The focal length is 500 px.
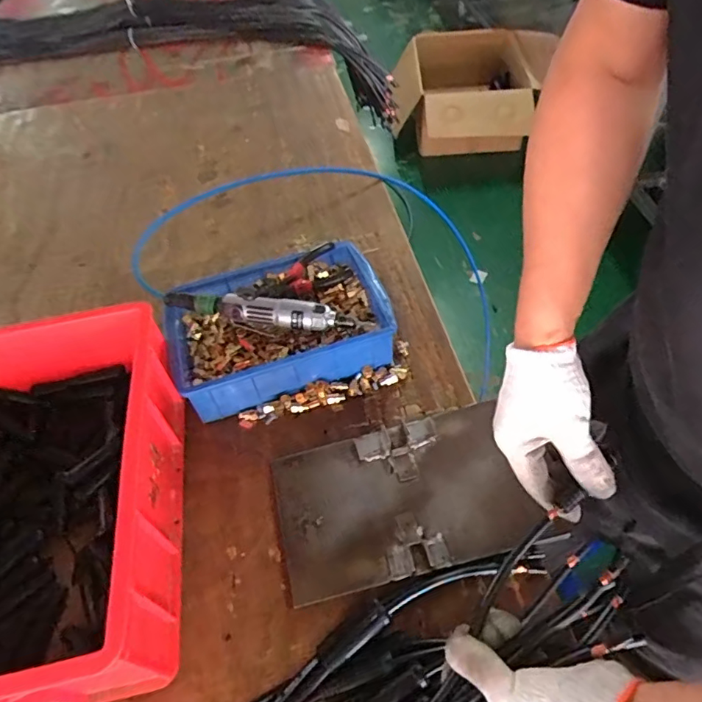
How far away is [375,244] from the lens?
0.887m

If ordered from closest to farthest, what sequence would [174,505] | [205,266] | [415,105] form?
1. [174,505]
2. [205,266]
3. [415,105]

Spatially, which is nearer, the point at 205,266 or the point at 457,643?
the point at 457,643

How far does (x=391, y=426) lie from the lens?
0.648m

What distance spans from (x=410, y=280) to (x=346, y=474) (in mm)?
360

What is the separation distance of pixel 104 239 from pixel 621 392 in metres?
0.961

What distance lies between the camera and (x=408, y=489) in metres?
0.578

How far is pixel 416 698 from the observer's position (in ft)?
1.417

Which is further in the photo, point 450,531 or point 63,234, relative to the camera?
point 63,234

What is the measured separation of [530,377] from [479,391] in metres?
1.164

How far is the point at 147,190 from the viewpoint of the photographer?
3.566 ft

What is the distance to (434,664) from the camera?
1.480 ft

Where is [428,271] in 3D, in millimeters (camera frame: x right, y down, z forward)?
(287, -292, 1865)

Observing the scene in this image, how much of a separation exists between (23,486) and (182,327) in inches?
10.73

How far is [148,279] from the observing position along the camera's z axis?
87.4 cm

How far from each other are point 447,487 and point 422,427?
0.080 m

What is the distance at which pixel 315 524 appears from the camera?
55.9cm

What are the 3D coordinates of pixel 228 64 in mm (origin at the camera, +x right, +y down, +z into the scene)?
(-355, -831, 1463)

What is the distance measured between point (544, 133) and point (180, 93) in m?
1.296

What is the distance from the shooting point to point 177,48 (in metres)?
1.563

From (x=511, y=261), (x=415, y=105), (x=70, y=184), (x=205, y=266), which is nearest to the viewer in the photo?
(x=205, y=266)

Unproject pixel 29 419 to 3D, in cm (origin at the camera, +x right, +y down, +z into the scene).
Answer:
(-41.9, 9.0, 65.9)

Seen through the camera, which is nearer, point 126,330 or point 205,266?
point 126,330
